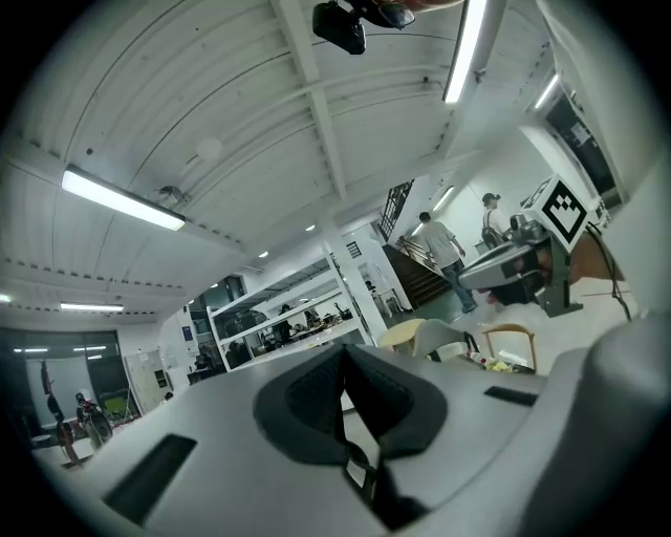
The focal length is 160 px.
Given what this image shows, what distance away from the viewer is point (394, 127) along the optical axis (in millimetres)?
1577

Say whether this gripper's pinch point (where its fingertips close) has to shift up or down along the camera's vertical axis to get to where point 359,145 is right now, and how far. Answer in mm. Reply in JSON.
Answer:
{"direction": "up", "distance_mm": 1626}

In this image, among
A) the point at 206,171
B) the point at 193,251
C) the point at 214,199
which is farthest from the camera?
the point at 193,251

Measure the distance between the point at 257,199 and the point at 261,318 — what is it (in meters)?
1.642

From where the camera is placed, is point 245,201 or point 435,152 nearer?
point 245,201

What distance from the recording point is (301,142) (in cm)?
137.5

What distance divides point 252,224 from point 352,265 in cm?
166.5

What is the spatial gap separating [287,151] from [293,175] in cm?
35.5

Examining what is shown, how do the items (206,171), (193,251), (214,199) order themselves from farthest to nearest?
(193,251)
(214,199)
(206,171)

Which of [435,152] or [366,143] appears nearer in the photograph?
[366,143]

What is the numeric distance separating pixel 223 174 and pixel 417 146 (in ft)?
9.146

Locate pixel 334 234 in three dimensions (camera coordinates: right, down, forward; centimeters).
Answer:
(-5.0, -50.7, 231.5)

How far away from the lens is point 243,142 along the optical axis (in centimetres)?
108.3

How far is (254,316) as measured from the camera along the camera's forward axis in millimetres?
1974

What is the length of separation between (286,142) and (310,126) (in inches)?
11.36

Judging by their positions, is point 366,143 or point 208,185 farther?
point 366,143

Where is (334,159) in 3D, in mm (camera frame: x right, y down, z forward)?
(-38, -1221, 1572)

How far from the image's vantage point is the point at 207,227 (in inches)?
69.01

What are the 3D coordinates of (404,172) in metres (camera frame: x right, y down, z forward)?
(1.114, -1.627, 2.324)

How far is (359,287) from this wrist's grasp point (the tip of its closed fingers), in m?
2.035

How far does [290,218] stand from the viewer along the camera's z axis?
2.473 m

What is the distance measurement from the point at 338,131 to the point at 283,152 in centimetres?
64.2

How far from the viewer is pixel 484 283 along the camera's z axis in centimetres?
14.3

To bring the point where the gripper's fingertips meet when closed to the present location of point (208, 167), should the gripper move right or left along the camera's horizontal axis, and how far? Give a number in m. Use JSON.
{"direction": "left", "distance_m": 1.248}

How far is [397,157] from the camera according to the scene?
2184 mm

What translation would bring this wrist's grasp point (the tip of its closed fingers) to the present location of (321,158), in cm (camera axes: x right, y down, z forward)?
(-21.5, -139.4, 158.9)

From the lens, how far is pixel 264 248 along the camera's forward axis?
99.93 inches
